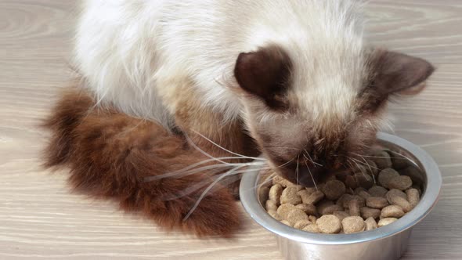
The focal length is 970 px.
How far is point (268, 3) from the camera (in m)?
0.71
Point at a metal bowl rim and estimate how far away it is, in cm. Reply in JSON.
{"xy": [354, 237], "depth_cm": 64.8}
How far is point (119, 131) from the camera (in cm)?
78.5
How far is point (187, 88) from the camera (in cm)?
74.6
